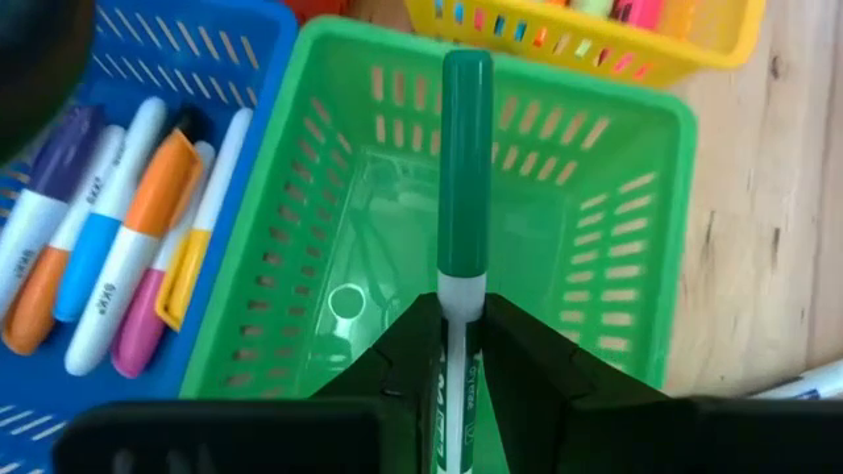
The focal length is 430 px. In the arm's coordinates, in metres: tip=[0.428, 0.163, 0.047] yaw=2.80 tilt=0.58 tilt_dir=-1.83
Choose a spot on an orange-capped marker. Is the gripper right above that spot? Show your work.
Orange-capped marker: at (171, 177)
Spot straight below the gripper: (463, 315)
Gap right in the image ≈ -0.099 m
Gap up in the image ≈ 0.049 m
Image right, in the arm's axes = (cos(yaw), sin(yaw)) = (cos(2.80), sin(2.80)) = (-0.942, 0.335)
Image up, in the arm's axes = (-sin(yaw), cos(yaw)) = (-0.335, -0.942)
Move = gap right · image right + gap up · image up = -0.099 · (-0.942, 0.335) + 0.049 · (-0.335, -0.942) = (0.077, -0.079) m
Goal = tip + move = (0.428, 0.163) + (0.077, -0.079) = (0.505, 0.084) m
Length of the move = √(0.077² + (-0.079)²) = 0.110 m
Lined up (within 0.02 m)? 0.110 ≥ 0.02, so no
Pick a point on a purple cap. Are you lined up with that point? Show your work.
Purple cap: at (62, 158)
Spot straight below the gripper: (463, 315)
Gap right in the image ≈ -0.143 m
Gap up in the image ≈ 0.058 m
Image right, in the arm's axes = (cos(yaw), sin(yaw)) = (cos(2.80), sin(2.80)) = (-0.942, 0.335)
Image up, in the arm's axes = (-sin(yaw), cos(yaw)) = (-0.335, -0.942)
Move = gap right · image right + gap up · image up = -0.143 · (-0.942, 0.335) + 0.058 · (-0.335, -0.942) = (0.115, -0.103) m
Goal = tip + move = (0.428, 0.163) + (0.115, -0.103) = (0.543, 0.060) m
Length of the move = √(0.115² + (-0.103)²) = 0.154 m
Lined up (within 0.02 m)? 0.154 ≥ 0.02, so no
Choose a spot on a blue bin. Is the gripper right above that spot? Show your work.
Blue bin: at (198, 53)
Spot straight below the gripper: (463, 315)
Gap right in the image ≈ -0.088 m
Gap up in the image ≈ 0.089 m
Image right, in the arm's axes = (cos(yaw), sin(yaw)) = (cos(2.80), sin(2.80)) = (-0.942, 0.335)
Image up, in the arm's axes = (-sin(yaw), cos(yaw)) = (-0.335, -0.942)
Move = gap right · image right + gap up · image up = -0.088 · (-0.942, 0.335) + 0.089 · (-0.335, -0.942) = (0.053, -0.113) m
Goal = tip + move = (0.428, 0.163) + (0.053, -0.113) = (0.481, 0.050) m
Length of the move = √(0.053² + (-0.113)²) = 0.125 m
Lined up (within 0.02 m)? 0.125 ≥ 0.02, so no
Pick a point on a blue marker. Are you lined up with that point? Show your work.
Blue marker: at (109, 210)
Spot straight below the gripper: (463, 315)
Gap right in the image ≈ -0.125 m
Gap up in the image ≈ 0.039 m
Image right, in the arm's axes = (cos(yaw), sin(yaw)) = (cos(2.80), sin(2.80)) = (-0.942, 0.335)
Image up, in the arm's axes = (-sin(yaw), cos(yaw)) = (-0.335, -0.942)
Move = gap right · image right + gap up · image up = -0.125 · (-0.942, 0.335) + 0.039 · (-0.335, -0.942) = (0.105, -0.079) m
Goal = tip + move = (0.428, 0.163) + (0.105, -0.079) = (0.533, 0.084) m
Length of the move = √(0.105² + (-0.079)²) = 0.131 m
Lined up (within 0.02 m)? 0.131 ≥ 0.02, so no
